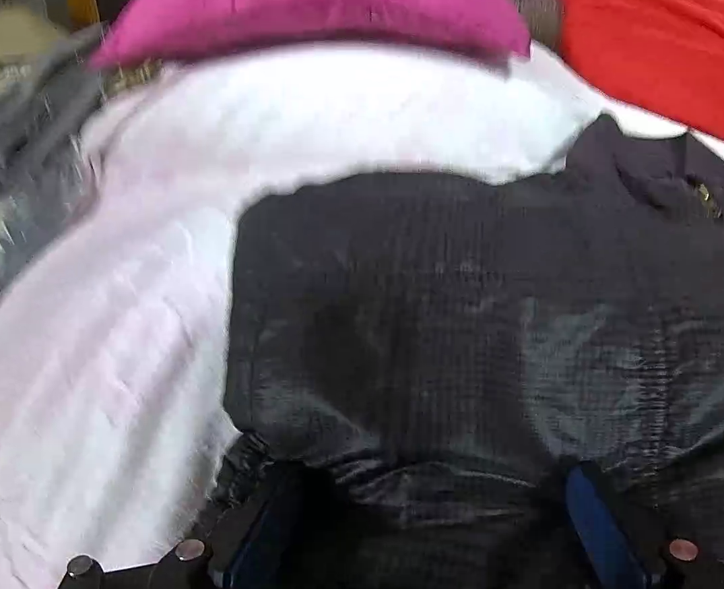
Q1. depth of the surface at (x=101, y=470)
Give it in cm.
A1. 14.2

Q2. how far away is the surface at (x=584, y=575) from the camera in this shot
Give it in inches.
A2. 3.0

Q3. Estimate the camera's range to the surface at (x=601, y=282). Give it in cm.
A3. 11.8

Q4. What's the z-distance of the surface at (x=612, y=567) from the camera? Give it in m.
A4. 0.059

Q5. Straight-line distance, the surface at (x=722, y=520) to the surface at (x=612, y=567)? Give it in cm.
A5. 5.3

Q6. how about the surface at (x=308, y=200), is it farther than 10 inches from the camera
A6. no

